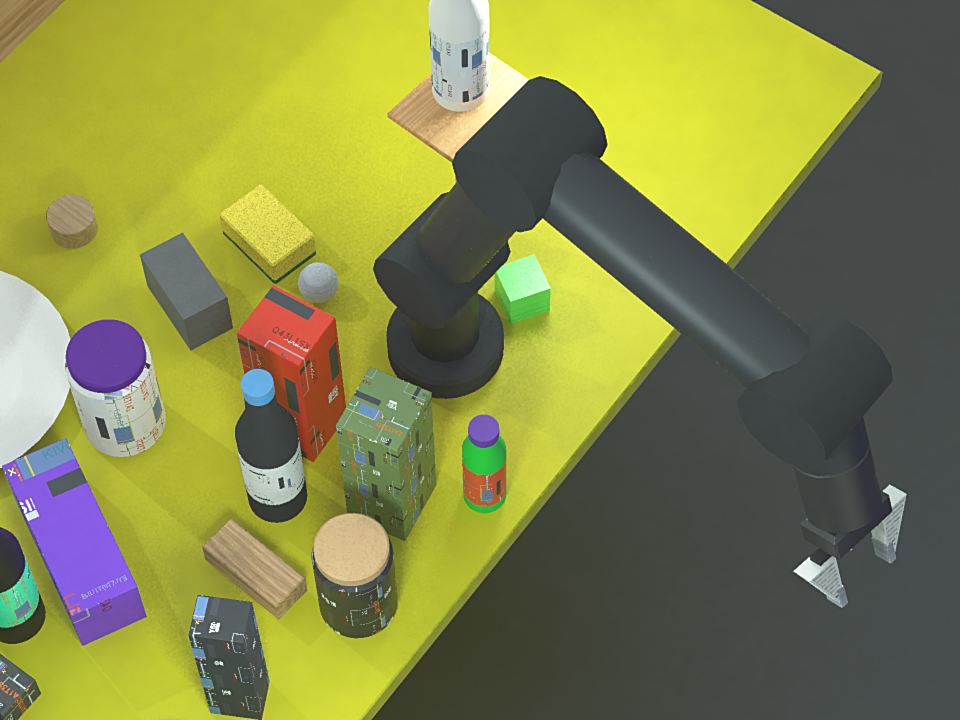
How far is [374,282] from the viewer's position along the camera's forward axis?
2.53 m

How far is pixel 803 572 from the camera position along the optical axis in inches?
84.81

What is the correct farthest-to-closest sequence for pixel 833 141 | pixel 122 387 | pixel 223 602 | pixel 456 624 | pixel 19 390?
pixel 456 624 → pixel 833 141 → pixel 19 390 → pixel 122 387 → pixel 223 602

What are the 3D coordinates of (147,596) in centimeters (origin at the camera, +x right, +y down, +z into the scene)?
(-32.9, 23.4, 234.7)

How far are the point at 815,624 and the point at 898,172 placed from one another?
73.5cm

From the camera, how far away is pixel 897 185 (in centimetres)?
343.8

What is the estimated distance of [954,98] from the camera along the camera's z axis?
3.52 metres

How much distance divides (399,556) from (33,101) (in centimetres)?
70.3

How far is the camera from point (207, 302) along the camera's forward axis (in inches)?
96.29

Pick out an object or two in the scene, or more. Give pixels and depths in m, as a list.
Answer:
- jar (115,388): 2.309 m

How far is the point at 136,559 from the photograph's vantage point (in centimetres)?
236.8

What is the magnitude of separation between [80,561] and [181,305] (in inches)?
12.02

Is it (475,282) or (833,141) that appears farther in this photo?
(833,141)

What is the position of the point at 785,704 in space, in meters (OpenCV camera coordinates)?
(0.391, 0.441, 3.034)

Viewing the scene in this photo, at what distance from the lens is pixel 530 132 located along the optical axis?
2020 mm

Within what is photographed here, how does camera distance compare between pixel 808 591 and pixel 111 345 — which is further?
pixel 808 591

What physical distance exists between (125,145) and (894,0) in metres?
1.45

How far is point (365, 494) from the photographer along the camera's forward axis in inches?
91.50
